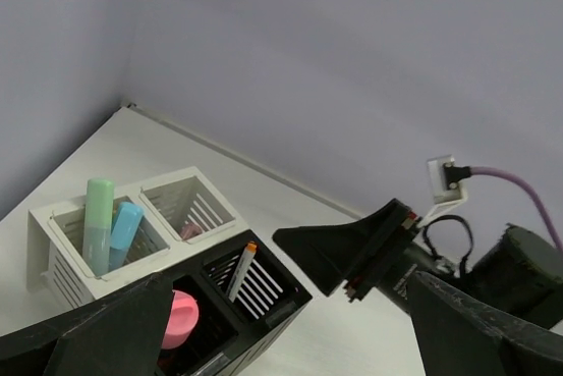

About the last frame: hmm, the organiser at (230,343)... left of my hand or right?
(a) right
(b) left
b

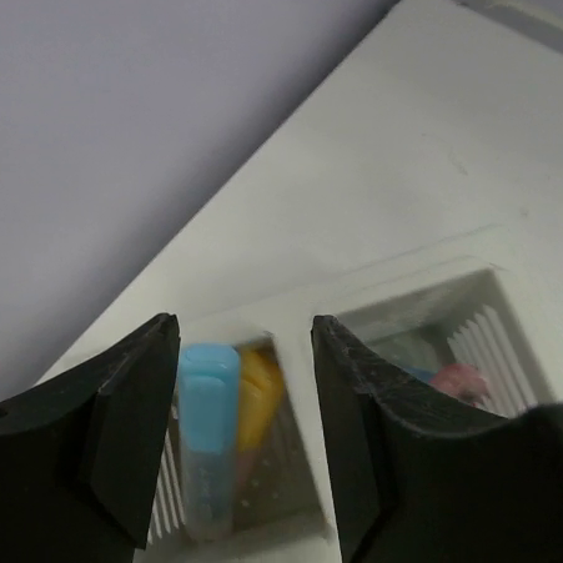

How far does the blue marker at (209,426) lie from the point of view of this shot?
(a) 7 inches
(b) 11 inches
a

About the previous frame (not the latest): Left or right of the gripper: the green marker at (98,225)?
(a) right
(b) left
b

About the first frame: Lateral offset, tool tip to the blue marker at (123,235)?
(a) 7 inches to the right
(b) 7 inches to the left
b

